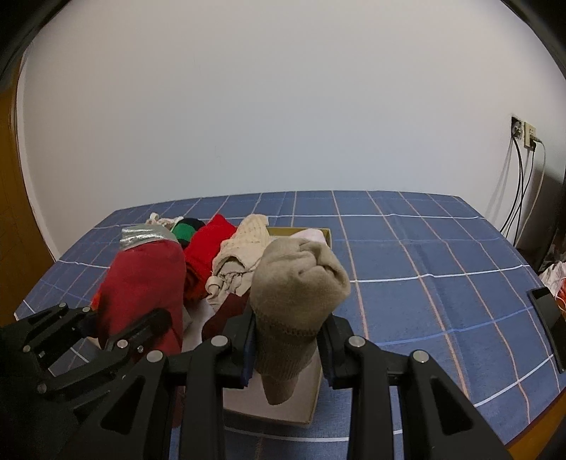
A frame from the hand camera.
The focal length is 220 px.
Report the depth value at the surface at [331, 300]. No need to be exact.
9cm

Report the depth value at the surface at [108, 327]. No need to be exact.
8cm

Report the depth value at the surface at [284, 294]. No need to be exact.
8cm

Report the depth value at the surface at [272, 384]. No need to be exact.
10cm

